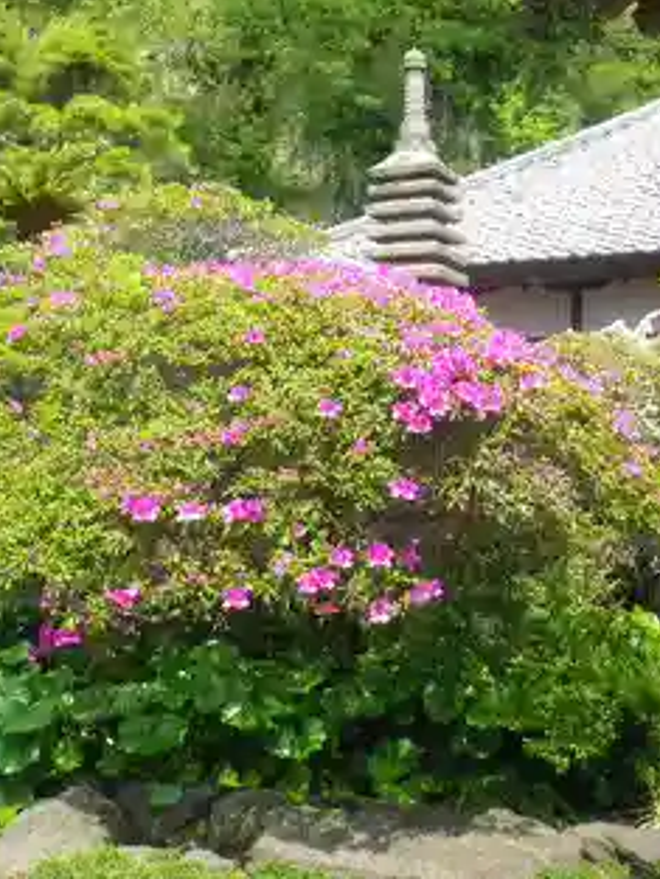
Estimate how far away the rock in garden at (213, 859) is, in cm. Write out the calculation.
Edge pixels: (183, 852), (235, 869)
Physical span ≈ 20.3 cm
Span in pixels = √((235 − 183)² + (869 − 852)²) = 55 px
Focal length ≈ 1240 px
Depth = focal length × physical span ÷ span in pixels = 1240 × 20.3 ÷ 55 = 457.7 cm
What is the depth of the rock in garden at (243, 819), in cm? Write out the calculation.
Edge pixels: (261, 790), (217, 853)
Physical span ≈ 30.7 cm
Span in pixels = √((261 − 217)² + (853 − 790)²) = 77 px
Depth = focal length × physical span ÷ span in pixels = 1240 × 30.7 ÷ 77 = 494.4 cm
